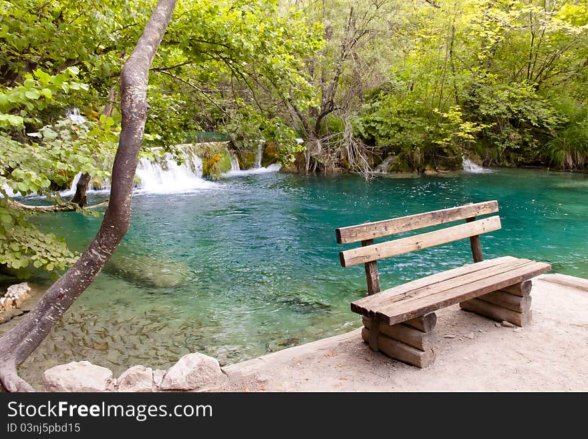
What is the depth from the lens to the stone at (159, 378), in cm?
351.2
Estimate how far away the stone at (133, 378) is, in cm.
342.1
